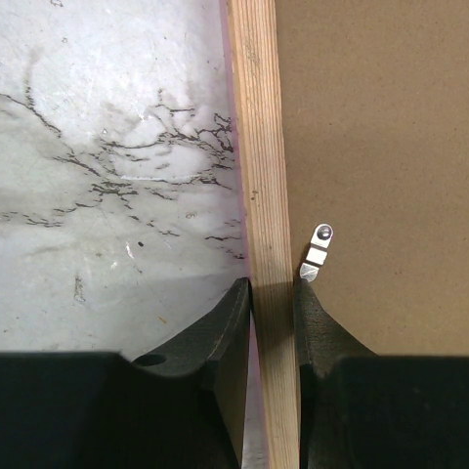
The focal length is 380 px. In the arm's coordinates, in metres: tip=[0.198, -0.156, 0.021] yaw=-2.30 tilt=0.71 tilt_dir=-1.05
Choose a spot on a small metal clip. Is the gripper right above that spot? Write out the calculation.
Small metal clip: pixel (320, 239)
Going straight down, the gripper lands at: (269, 282)
Offset right in the image ≈ 0.020 m
Offset up in the image ≈ 0.017 m
Image right, in the arm's axes = (cos(yaw), sin(yaw)) = (cos(-2.30), sin(-2.30)) = (-0.666, -0.746)
Image up, in the arm's axes = (-sin(yaw), cos(yaw)) = (0.746, -0.666)
Move = offset right × image right + offset up × image up = 0.020 × (-0.666, -0.746) + 0.017 × (0.746, -0.666) = (-0.001, -0.026) m
Target = tip + move = (0.198, -0.156) + (-0.001, -0.026) = (0.197, -0.182) m
Distance to move = √((-0.001)² + (-0.026)²) = 0.026 m
Lined up (within 0.02 m)? 0.026 ≥ 0.02, so no
